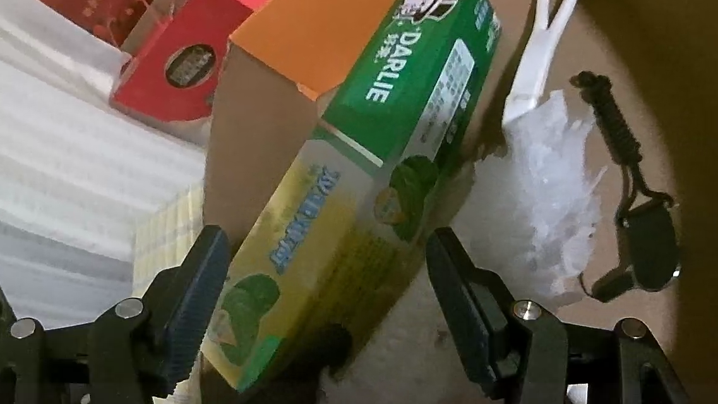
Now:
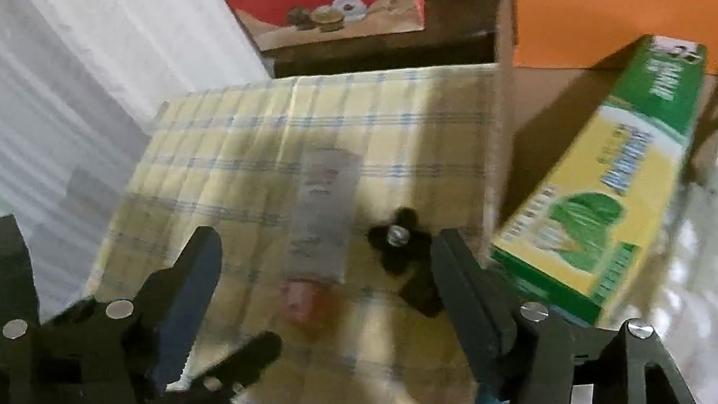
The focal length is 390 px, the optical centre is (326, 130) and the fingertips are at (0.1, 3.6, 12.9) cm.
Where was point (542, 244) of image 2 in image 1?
[214, 339]
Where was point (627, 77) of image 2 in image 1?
[349, 81]
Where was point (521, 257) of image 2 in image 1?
[206, 355]
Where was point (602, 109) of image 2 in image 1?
[304, 147]
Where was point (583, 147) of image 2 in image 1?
[269, 212]
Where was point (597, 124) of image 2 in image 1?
[291, 174]
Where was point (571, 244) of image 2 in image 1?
[232, 338]
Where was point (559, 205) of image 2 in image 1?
[229, 293]
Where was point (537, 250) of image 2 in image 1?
[211, 344]
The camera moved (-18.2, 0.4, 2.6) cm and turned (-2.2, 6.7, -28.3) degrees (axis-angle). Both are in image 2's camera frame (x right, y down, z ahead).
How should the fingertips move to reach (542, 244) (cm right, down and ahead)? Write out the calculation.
Match in image 1: (214, 339)
Lens distortion: too large to triangulate
Depth by eye ≈ 12.7 cm
Right of the camera ≈ 8.2 cm
Down from the camera ≈ 4.4 cm
From the fingertips = (right, down, depth) - fingertips = (8.2, 4.4, 12.7) - (0.1, 3.6, 12.9) = (8.1, 0.8, -0.2) cm
Is that point where the fingertips would close? no
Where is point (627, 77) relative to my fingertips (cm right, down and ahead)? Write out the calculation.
Match in image 1: (349, 81)
Lens distortion: too large to triangulate
Depth by eye ≈ 18.5 cm
Right of the camera ≈ 18.5 cm
Down from the camera ≈ -3.2 cm
From the fingertips = (right, down, depth) - fingertips = (18.5, -3.2, 18.5) - (0.1, 3.6, 12.9) = (18.4, -6.8, 5.6) cm
Is that point where the fingertips would close? no
